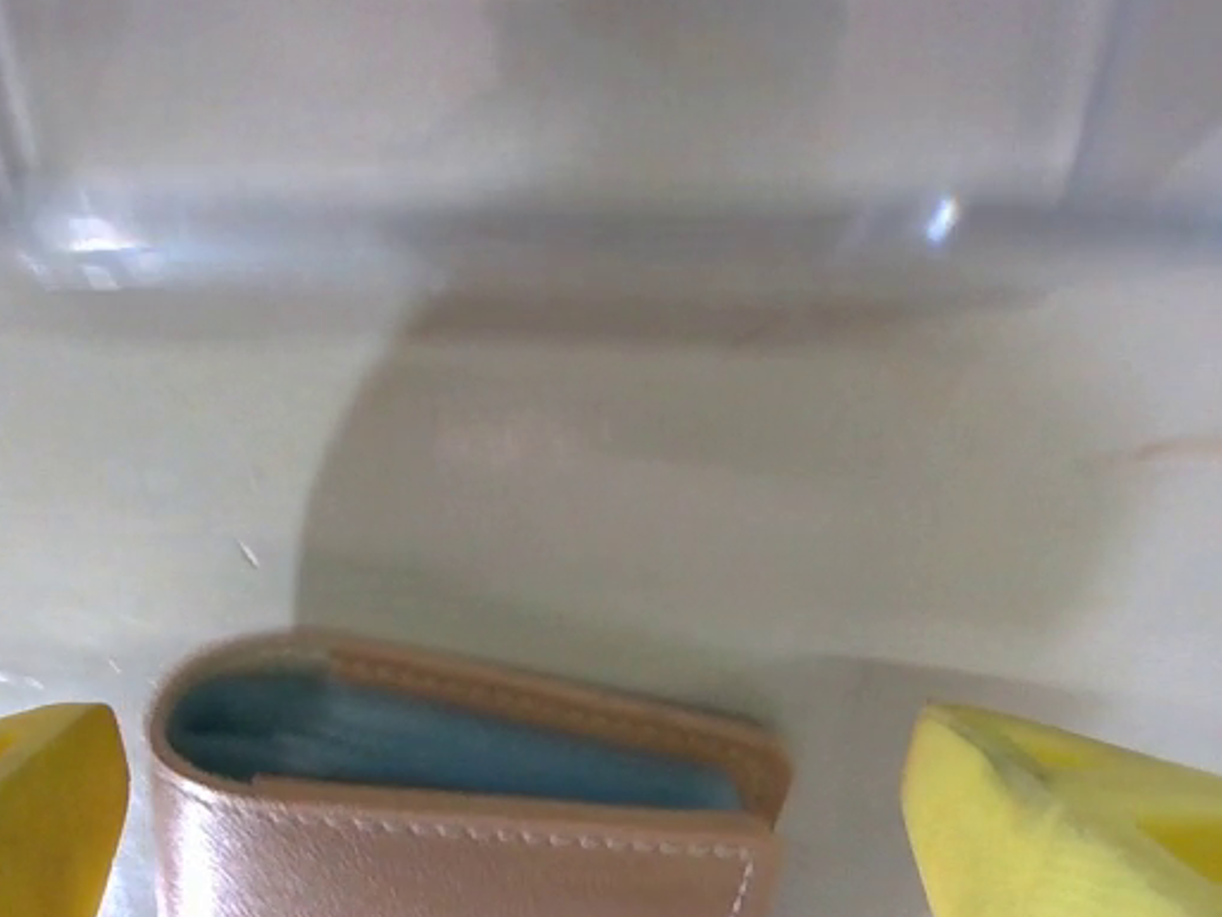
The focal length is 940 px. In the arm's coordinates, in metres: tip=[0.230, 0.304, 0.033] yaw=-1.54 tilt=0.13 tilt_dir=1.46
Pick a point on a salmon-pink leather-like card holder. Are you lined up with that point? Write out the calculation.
Salmon-pink leather-like card holder: pixel (389, 818)
Going straight down, the gripper lands at: (538, 626)
Error right in the image ≈ -0.012 m
Error up in the image ≈ -0.007 m
Image right, in the arm's axes = (cos(yaw), sin(yaw)) = (cos(-1.54), sin(-1.54)) = (0.031, -1.000)
Image up, in the arm's axes = (-sin(yaw), cos(yaw)) = (1.000, 0.031)
Move = error right × image right + error up × image up = -0.012 × (0.031, -1.000) + (-0.007) × (1.000, 0.031) = (-0.007, 0.012) m
Goal = tip + move = (0.230, 0.304) + (-0.007, 0.012) = (0.223, 0.316) m
Distance to move = √((-0.007)² + 0.012²) = 0.014 m
Lined up (within 0.02 m)? 0.014 < 0.02, so yes
